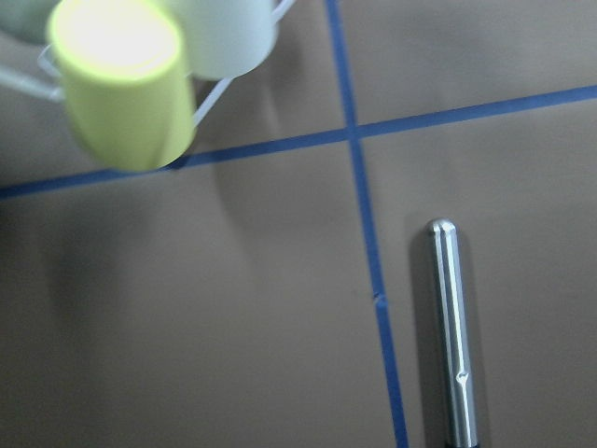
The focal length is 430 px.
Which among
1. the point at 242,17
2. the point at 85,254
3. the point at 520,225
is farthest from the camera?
the point at 85,254

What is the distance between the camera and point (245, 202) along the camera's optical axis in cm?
35.2

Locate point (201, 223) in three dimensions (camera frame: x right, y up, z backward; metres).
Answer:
(-0.080, 0.002, -0.356)

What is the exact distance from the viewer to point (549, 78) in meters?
0.327

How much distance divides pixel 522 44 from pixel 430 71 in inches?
2.79

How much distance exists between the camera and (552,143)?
1.080 ft

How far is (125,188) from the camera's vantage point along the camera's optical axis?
0.360 m

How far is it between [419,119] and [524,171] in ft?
0.294

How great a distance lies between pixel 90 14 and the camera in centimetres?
20.4

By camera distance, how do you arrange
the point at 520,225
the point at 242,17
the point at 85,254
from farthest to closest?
1. the point at 85,254
2. the point at 520,225
3. the point at 242,17

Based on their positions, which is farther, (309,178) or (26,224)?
(26,224)

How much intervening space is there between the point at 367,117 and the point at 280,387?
0.230 m

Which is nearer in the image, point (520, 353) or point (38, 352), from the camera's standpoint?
point (520, 353)

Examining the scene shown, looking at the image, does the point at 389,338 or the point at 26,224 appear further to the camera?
the point at 26,224

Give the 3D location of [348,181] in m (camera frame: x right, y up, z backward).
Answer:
(0.039, 0.036, -0.344)

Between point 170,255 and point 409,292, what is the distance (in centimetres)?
19.7

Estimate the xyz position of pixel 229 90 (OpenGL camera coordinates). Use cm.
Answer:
(-5.5, 10.9, -34.8)

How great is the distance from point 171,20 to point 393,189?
20.0cm

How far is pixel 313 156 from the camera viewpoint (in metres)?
0.346

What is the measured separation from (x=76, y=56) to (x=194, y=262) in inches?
7.60

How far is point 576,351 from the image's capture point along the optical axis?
13.16 inches

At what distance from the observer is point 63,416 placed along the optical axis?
0.374 metres

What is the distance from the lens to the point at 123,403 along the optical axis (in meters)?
0.369
